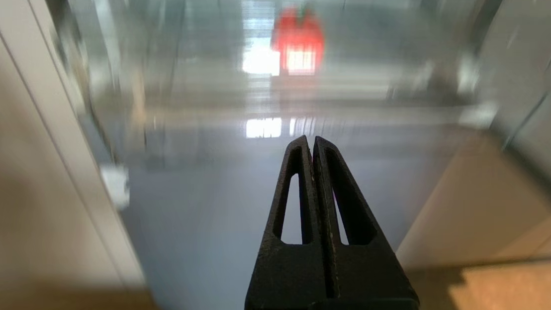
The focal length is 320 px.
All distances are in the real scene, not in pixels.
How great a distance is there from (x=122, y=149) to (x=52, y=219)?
0.337 m

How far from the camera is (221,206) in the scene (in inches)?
22.31

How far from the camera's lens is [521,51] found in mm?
356

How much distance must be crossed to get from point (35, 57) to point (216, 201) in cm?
32.8

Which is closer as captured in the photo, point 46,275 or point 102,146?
point 102,146

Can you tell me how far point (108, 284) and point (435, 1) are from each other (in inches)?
38.09

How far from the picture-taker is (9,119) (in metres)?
0.488

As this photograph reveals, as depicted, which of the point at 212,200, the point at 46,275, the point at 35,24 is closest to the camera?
the point at 35,24

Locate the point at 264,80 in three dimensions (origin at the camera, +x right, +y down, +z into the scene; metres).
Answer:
(-0.016, -0.113, 0.484)

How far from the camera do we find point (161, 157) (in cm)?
47.5

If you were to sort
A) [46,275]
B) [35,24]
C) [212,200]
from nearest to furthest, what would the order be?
[35,24], [212,200], [46,275]

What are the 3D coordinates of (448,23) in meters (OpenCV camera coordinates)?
(0.248, -0.188, 0.448)

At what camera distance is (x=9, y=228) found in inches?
25.74

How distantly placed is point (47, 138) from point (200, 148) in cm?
26.2

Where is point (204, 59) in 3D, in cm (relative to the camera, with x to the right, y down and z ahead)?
(-10.4, -13.9, 46.9)

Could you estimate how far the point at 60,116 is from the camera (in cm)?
49.7

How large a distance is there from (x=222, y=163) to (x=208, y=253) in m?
0.256

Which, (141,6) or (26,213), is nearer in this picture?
(141,6)

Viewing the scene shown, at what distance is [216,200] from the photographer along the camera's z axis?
0.555 m

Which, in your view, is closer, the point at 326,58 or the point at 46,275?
the point at 326,58

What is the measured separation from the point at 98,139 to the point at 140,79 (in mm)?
101

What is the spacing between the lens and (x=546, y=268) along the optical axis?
1.163 meters

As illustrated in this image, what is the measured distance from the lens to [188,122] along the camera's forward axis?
1.449 feet
